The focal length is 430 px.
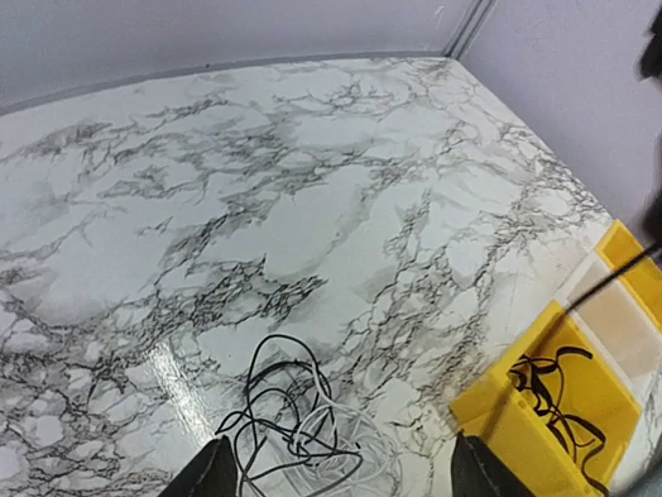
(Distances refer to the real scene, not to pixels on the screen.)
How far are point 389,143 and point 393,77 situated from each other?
7.15 inches

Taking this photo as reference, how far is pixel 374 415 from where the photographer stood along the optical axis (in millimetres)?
314

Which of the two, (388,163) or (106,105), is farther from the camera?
(388,163)

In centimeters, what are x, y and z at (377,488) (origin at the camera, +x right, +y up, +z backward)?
(3.3, -17.6, -27.9)

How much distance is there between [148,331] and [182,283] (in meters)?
0.050

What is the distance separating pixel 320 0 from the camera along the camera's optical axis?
540 mm

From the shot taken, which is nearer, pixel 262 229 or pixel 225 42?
pixel 262 229

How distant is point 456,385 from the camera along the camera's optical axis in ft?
1.155

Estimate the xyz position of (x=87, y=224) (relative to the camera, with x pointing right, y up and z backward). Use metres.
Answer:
(-0.209, 0.020, -0.326)

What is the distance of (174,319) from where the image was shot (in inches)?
12.13

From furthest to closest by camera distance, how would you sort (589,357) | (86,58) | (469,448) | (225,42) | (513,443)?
(225,42), (86,58), (589,357), (513,443), (469,448)

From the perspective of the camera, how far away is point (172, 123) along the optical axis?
0.426m

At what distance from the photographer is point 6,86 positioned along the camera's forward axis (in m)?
0.360

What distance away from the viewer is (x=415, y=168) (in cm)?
51.1

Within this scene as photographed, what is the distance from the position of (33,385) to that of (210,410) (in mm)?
131

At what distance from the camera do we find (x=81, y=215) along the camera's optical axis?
32.8cm

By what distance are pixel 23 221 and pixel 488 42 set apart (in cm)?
84.9

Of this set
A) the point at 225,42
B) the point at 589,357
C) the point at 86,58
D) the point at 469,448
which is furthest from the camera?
the point at 225,42

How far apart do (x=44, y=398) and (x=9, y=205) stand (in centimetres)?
18.1

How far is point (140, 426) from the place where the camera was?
0.833 ft

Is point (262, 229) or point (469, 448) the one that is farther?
point (262, 229)

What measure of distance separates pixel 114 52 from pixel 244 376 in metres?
0.397

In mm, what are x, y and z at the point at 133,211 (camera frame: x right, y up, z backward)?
(-175, 32, -350)
